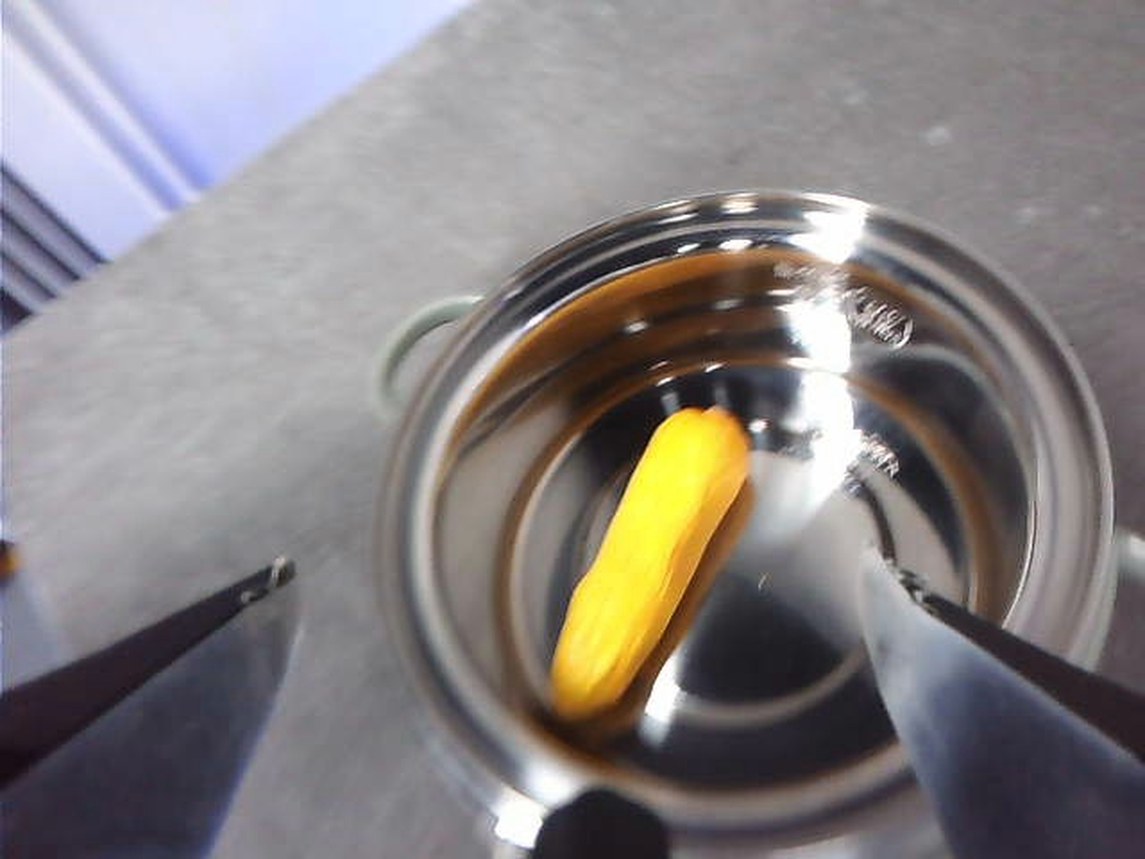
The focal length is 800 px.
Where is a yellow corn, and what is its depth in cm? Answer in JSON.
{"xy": [646, 557], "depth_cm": 30.6}
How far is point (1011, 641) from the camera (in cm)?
10.5
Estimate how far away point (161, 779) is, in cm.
9.3
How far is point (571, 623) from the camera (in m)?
0.31
